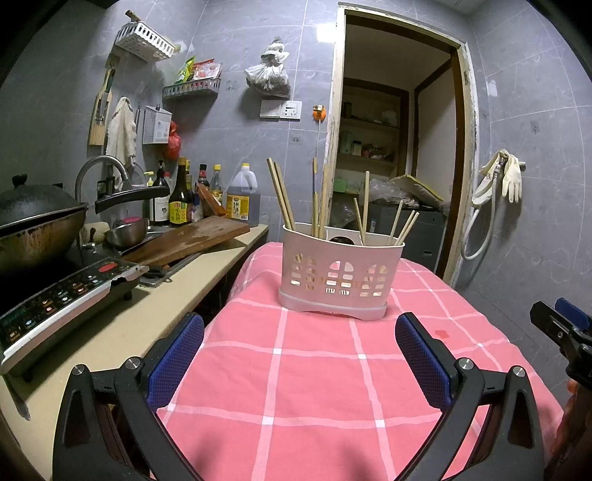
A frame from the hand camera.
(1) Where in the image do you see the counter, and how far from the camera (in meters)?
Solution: [122, 326], 0.234m
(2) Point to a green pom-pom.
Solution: I'd need a view that shows the green pom-pom, and this one doesn't.
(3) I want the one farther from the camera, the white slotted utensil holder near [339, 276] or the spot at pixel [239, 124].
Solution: The spot at pixel [239, 124]
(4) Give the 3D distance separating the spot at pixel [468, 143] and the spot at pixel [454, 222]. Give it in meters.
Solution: 0.427m
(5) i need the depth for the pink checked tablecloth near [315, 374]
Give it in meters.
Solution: 0.226m
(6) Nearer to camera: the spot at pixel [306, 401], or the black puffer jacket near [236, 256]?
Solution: I don't see the black puffer jacket anywhere in the frame.
